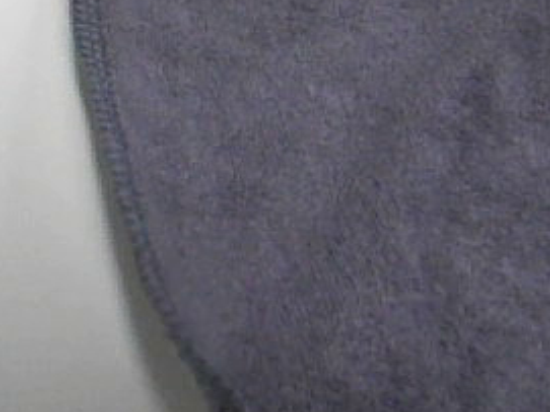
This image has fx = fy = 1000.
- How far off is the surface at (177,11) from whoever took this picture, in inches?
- 9.6 inches.
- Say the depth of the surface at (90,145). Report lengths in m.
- 0.220 meters.
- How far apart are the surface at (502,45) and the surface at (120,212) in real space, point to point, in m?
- 0.115 meters.
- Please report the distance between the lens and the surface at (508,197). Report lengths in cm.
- 24.4 centimeters.
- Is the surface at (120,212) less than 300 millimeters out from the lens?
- Yes.
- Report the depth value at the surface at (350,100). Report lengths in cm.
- 24.4 centimeters.
